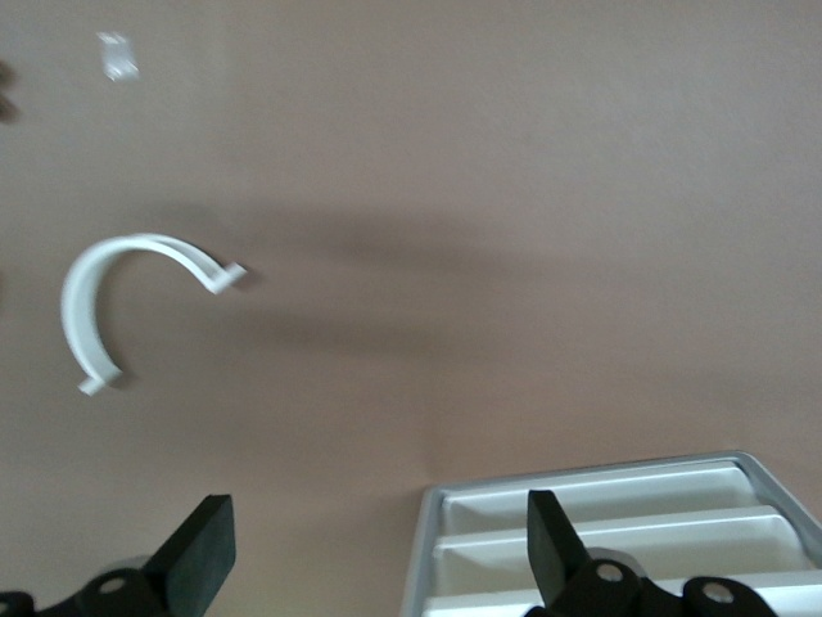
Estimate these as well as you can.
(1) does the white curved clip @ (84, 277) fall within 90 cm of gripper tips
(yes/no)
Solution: Yes.
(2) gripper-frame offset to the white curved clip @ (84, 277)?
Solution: 28.0 cm left; 7.1 cm up; 27.4 cm forward.
